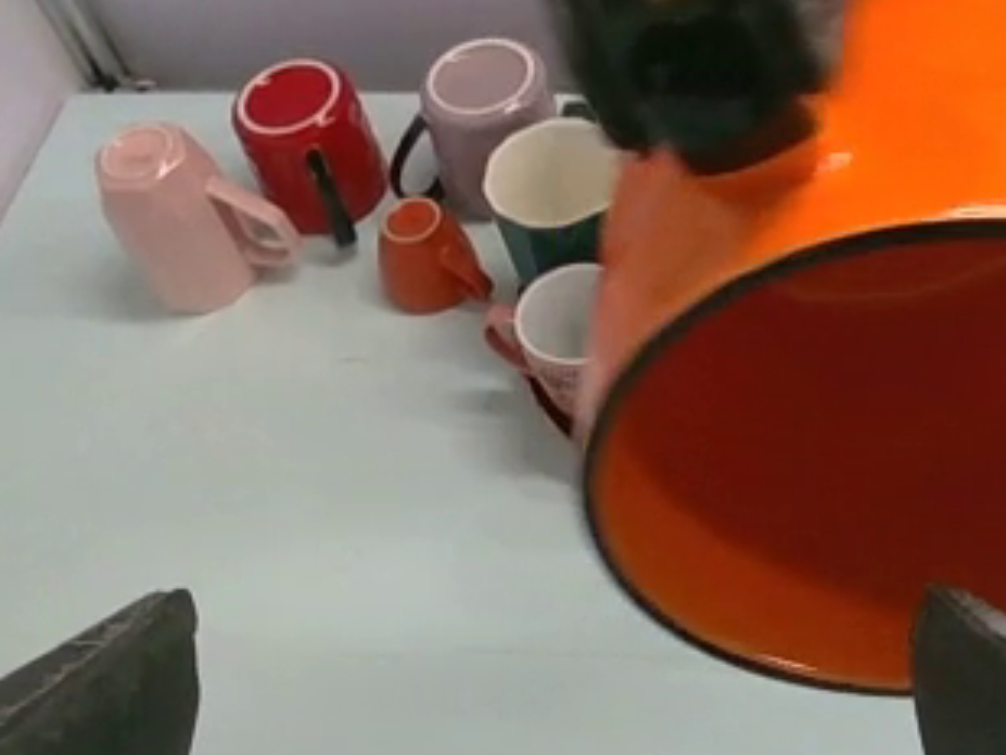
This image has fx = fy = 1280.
### I need the length of the pink mug at [190, 229]. No need to be exact.
roughly 12 cm

### How long is the red mug at [301, 118], as best you can tell? No need to be exact.
roughly 12 cm

### 6 cm of clearance, enough for the red mug at [301, 118]?
no

### Does the orange mug at [431, 265] measure less than 15 cm from side to side?
yes

